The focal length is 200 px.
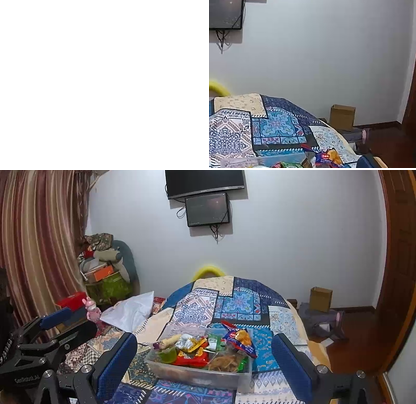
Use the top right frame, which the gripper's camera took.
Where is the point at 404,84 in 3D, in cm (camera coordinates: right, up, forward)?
(113.0, 2.0, 218.6)

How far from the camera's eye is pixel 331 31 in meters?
1.65

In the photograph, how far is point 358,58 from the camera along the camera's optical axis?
1826mm

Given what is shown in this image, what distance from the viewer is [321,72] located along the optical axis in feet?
5.59

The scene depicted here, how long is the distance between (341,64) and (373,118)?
2.664 feet

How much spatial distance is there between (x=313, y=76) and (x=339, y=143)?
1.02 m

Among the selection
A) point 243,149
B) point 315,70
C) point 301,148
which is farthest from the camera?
point 315,70

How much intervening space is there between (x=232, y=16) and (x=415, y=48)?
1.95 m

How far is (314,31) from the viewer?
5.209ft

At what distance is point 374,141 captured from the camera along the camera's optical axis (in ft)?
6.49

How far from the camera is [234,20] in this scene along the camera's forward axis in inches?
49.14

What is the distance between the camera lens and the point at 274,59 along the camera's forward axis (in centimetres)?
151.4

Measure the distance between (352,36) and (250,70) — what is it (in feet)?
3.14

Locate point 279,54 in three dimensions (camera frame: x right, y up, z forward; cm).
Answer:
(-26.0, 23.6, 152.0)

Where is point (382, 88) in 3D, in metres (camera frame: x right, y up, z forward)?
(0.782, -0.040, 2.057)

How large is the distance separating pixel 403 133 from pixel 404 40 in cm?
108.3

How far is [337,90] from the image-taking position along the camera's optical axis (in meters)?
1.82

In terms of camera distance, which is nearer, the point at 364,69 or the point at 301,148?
the point at 301,148

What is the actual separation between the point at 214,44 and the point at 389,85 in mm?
1798

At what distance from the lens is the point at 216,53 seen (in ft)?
4.35

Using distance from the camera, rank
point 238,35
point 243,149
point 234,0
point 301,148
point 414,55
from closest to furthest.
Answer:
1. point 243,149
2. point 301,148
3. point 234,0
4. point 238,35
5. point 414,55

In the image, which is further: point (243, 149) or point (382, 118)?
point (382, 118)

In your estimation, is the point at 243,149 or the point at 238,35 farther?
the point at 238,35
